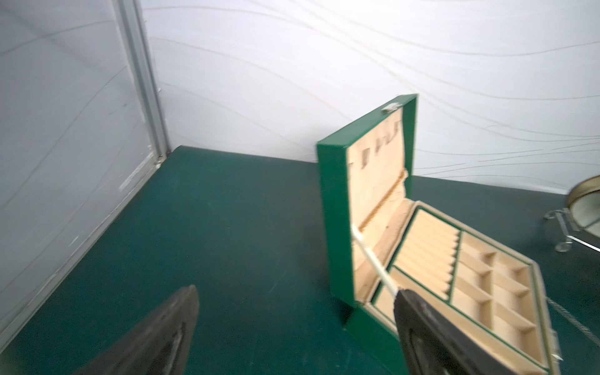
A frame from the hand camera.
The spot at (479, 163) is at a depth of 52.9 cm.
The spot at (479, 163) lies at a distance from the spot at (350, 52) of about 43.0 cm.
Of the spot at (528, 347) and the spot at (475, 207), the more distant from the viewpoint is the spot at (475, 207).
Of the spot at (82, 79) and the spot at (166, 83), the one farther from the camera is the spot at (166, 83).
